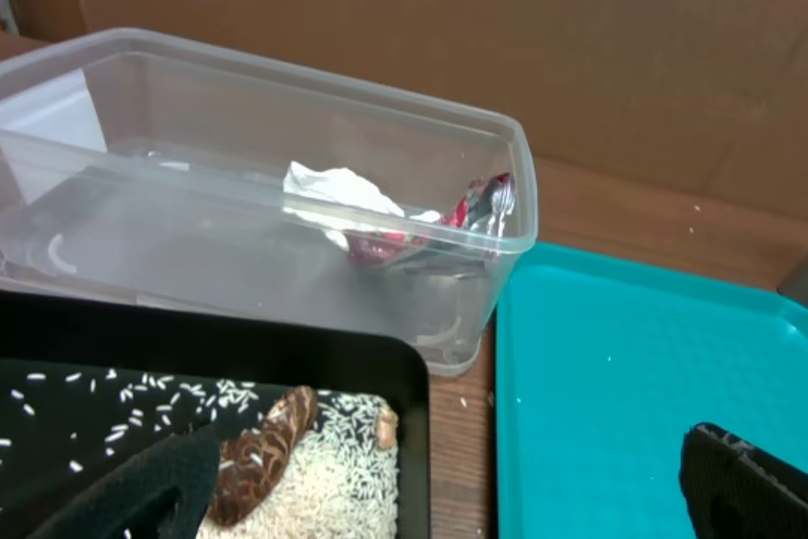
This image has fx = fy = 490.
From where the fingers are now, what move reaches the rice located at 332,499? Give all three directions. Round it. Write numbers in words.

Left by six centimetres / down by twelve centimetres / forward by nine centimetres.

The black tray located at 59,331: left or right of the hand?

Left.

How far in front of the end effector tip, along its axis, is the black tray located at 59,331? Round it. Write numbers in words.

Thirteen centimetres.

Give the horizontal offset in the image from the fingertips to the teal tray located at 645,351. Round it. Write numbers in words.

Right by fourteen centimetres.

